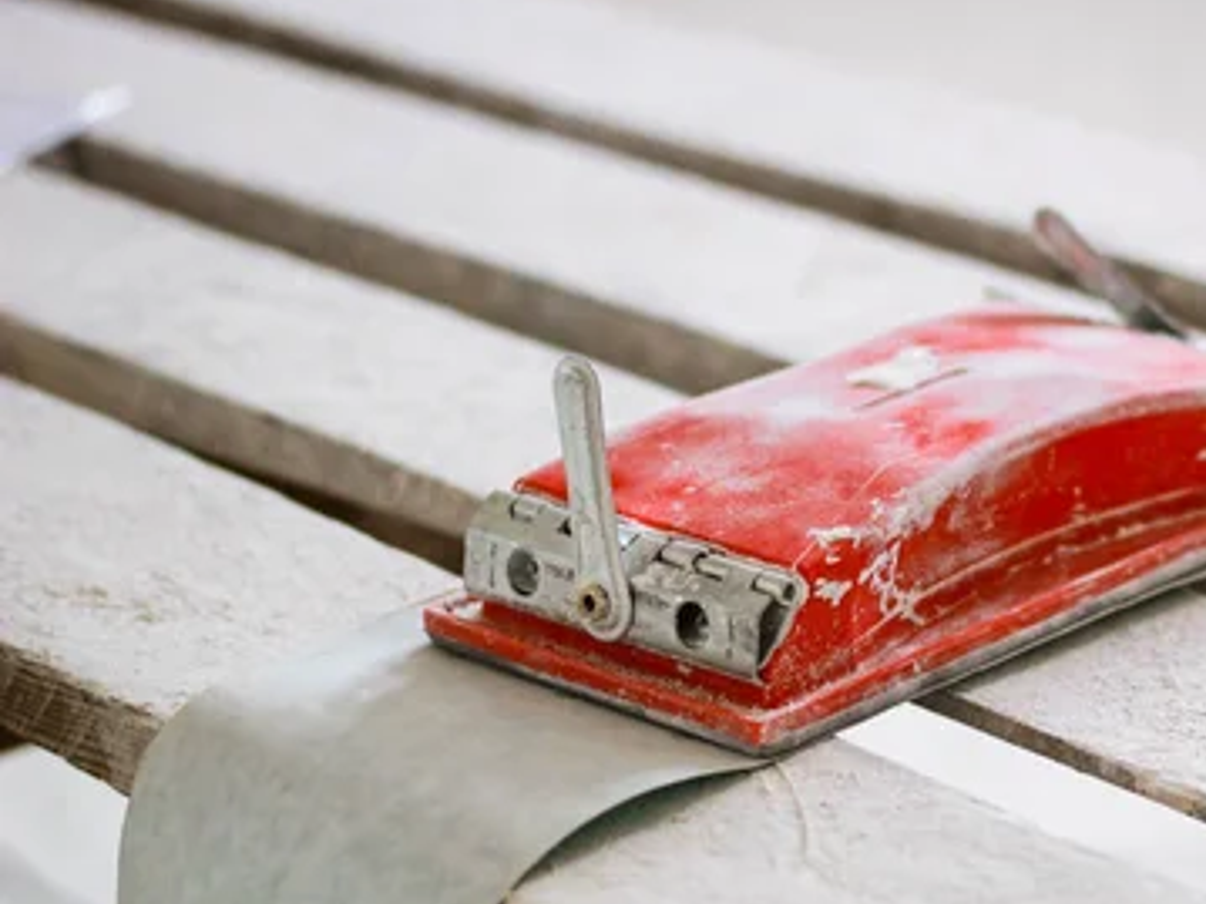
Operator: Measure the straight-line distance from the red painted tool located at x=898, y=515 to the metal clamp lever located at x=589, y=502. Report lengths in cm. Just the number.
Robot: 6.6
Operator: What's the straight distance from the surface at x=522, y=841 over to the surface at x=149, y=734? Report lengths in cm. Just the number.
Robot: 11.0
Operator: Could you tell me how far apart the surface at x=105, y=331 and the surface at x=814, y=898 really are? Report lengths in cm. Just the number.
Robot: 38.8
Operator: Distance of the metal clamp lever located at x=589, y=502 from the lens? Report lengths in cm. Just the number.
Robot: 89.5
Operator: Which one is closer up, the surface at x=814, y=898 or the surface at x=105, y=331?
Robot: surface at x=814, y=898
